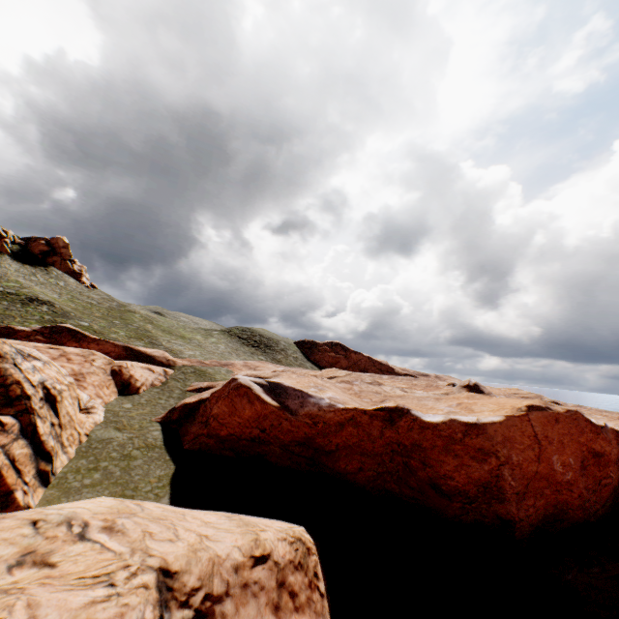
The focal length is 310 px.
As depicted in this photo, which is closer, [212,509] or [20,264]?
[212,509]

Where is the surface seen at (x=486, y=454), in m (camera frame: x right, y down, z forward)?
(10.51, 8.61, 18.42)

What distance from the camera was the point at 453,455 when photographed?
18.8 m

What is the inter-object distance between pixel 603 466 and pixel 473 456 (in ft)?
38.9

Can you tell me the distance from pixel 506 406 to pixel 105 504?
906 inches

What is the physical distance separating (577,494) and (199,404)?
26.9m

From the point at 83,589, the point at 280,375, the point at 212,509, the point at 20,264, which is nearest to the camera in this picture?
the point at 83,589

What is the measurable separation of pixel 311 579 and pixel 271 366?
35.4m

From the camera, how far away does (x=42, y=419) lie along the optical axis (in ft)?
50.9

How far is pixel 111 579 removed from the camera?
26.9 ft

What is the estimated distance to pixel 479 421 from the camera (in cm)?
1864

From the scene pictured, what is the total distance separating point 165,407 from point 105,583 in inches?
769

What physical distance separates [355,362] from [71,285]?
57276 millimetres

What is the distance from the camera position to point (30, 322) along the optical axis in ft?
118

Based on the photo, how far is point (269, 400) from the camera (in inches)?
803

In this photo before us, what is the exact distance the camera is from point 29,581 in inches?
297

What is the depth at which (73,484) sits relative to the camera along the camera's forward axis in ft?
50.3

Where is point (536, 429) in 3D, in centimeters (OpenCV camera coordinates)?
(1436, 762, 1959)

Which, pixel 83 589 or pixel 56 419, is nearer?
pixel 83 589

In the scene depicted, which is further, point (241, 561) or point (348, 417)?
point (348, 417)

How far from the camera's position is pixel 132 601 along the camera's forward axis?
769cm

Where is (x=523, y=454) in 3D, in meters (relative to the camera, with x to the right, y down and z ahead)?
(13.23, 8.93, 19.11)

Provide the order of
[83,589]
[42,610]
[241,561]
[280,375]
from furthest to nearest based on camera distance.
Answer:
1. [280,375]
2. [241,561]
3. [83,589]
4. [42,610]
